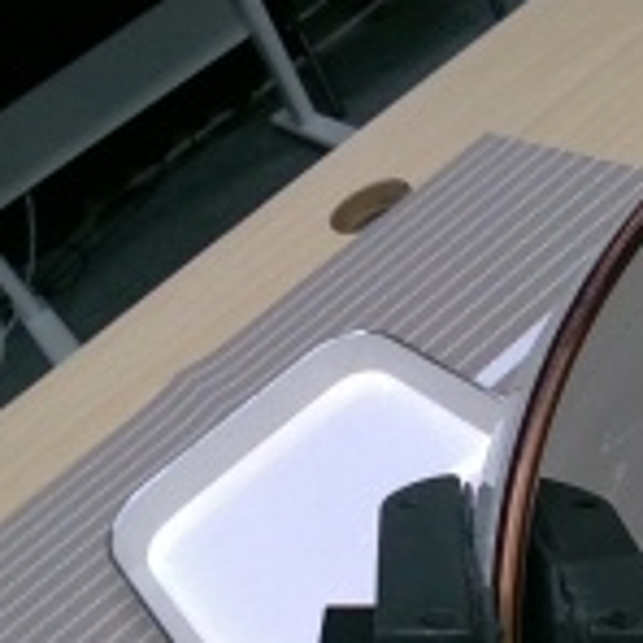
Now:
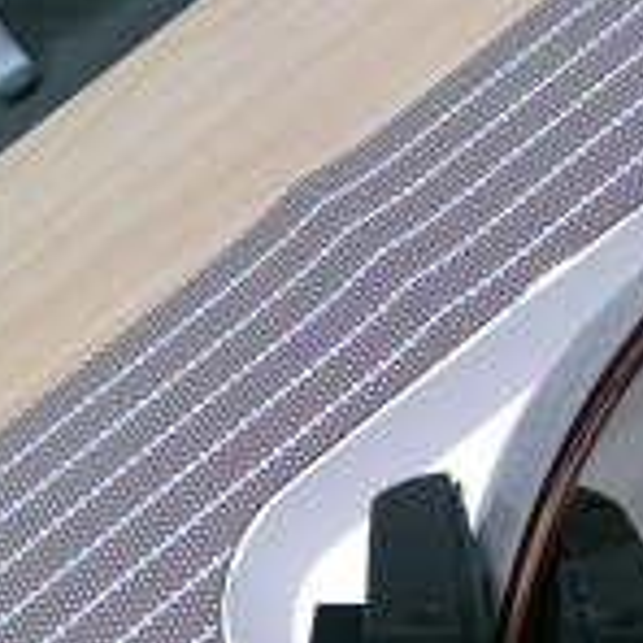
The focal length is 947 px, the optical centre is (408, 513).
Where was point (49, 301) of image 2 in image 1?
[58, 442]
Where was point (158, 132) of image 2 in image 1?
[120, 357]
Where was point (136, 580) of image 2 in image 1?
[85, 550]
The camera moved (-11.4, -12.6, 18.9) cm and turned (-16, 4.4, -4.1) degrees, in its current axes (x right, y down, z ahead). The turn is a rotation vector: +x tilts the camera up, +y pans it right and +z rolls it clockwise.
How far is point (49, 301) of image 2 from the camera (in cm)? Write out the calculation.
Match in image 1: (58, 442)
Lens distortion: small
Corrected for the turn = (58, 442) rotated by (16, -4.4, 4.1) degrees = (-38, 124)
Parallax in y = 124 - 301 = -177 px
Pixels from centre = 124 - 513 = -389 px
Depth = (focal length * move down - pixels from centre * move ahead) / parallax = (947 * (-12.6) - (-389) * 18.9) / (-177) = (-11932.2 - (-7352.1)) / (-177) = -4580.1 / (-177) = 25.9 cm
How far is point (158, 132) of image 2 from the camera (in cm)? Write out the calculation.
Match in image 1: (120, 357)
Lens distortion: small
Corrected for the turn = (120, 357) rotated by (16, -4.4, 4.1) degrees = (29, 29)
Parallax in x = 29 - 158 = -129 px
Pixels from centre = 29 - 408 = -379 px
Depth = (focal length * move right - pixels from centre * move ahead) / parallax = (947 * (-11.4) - (-379) * 18.9) / (-129) = (-10795.8 - (-7163.1)) / (-129) = -3632.7 / (-129) = 28.2 cm
